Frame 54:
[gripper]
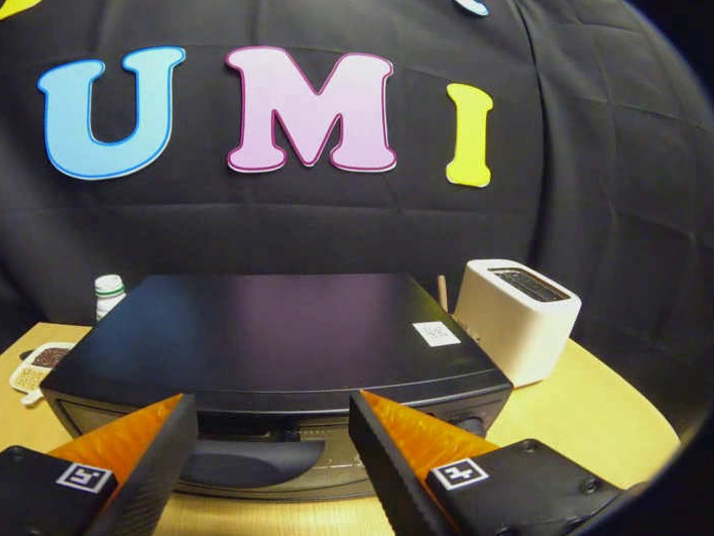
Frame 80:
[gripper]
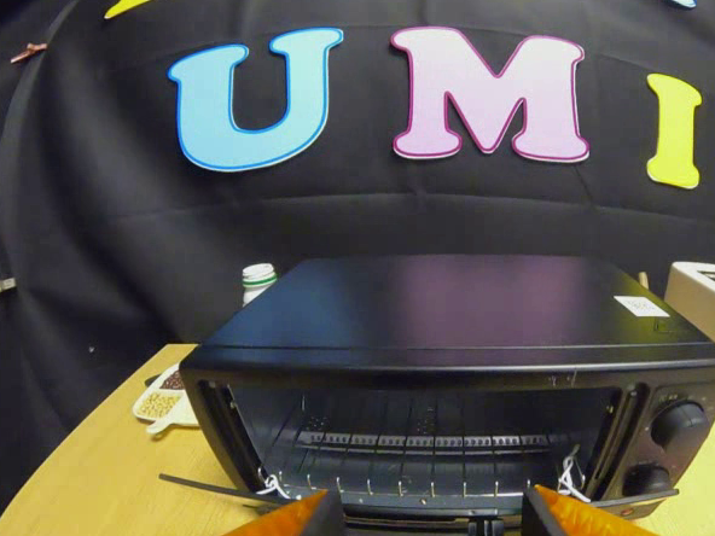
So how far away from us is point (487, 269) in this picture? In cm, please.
31.3 centimetres.
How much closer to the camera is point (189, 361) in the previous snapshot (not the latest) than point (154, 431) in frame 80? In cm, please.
20.8 centimetres.
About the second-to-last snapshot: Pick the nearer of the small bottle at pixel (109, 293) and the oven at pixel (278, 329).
The oven.
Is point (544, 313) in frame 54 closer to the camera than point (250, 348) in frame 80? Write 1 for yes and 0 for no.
0
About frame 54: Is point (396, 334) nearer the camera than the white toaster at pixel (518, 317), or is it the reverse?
Point (396, 334).
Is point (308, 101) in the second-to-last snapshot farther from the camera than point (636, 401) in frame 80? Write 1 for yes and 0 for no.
1
